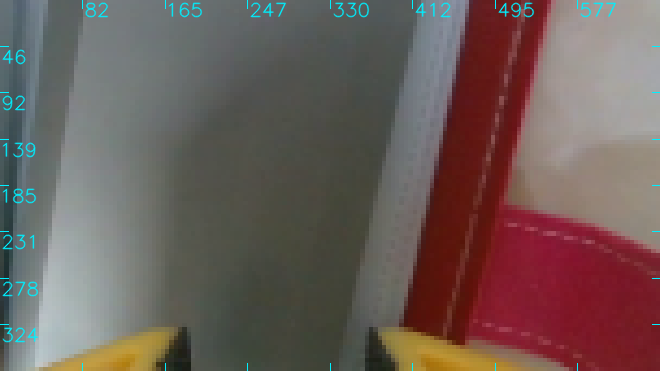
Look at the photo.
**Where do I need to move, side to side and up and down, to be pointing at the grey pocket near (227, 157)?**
left: 0.008 metres, then up: 0.026 metres

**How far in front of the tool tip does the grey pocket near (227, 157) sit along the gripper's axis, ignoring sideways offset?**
0.013 metres

